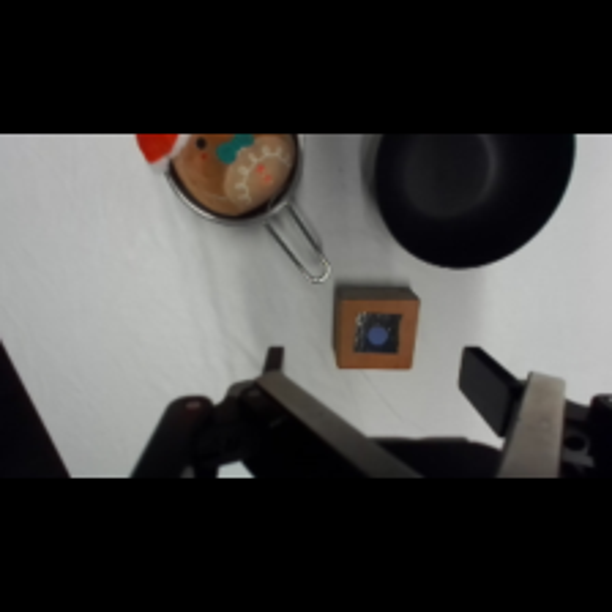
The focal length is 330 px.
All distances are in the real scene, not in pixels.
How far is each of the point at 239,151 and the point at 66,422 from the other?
1.433ft

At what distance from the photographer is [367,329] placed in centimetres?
36.7

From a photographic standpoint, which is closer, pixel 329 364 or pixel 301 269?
pixel 301 269

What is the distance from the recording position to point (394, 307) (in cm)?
35.8

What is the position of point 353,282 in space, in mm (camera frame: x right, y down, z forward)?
(54, -32, 386)

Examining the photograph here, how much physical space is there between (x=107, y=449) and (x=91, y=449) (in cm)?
2.4

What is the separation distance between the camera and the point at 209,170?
0.910 feet

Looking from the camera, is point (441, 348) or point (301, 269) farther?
point (441, 348)

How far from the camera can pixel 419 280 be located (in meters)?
0.385

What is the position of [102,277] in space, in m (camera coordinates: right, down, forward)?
(-0.239, -0.039, 0.387)

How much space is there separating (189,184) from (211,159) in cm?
3.4

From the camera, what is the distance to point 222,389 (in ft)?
1.432

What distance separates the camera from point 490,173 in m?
0.344

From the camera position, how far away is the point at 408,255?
375 mm

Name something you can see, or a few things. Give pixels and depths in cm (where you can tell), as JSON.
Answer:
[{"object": "silver pan", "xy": [280, 211]}, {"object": "potato", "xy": [219, 168], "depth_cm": 27.6}, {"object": "glossy black bowl", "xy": [471, 192], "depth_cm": 35.1}]

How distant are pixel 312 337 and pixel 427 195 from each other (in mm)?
207

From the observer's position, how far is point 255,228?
0.367 metres

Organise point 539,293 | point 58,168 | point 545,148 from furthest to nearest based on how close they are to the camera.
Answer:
point 539,293
point 58,168
point 545,148
